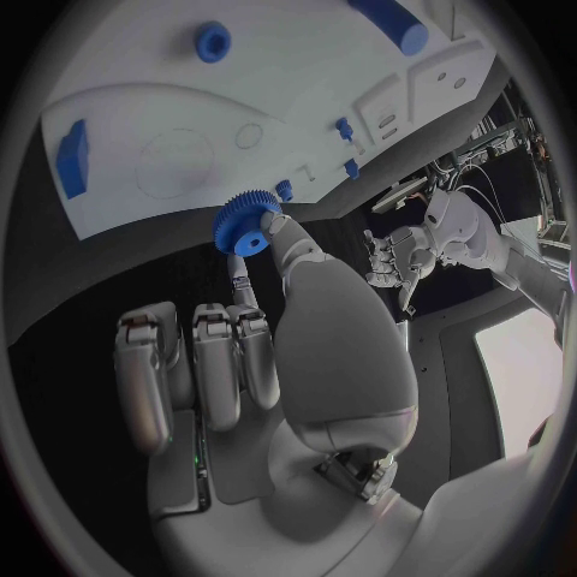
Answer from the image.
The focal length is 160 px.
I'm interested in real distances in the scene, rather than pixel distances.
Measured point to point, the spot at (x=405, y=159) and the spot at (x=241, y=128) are 437 mm apart.
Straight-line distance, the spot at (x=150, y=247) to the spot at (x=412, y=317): 3604 mm.
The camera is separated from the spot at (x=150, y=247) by 163 mm.
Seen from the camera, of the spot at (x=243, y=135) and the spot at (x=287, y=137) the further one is the spot at (x=287, y=137).
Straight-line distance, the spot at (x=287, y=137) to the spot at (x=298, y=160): 47 mm.
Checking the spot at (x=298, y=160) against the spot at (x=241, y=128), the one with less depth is the spot at (x=241, y=128).
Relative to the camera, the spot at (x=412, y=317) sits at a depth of 2526 mm.
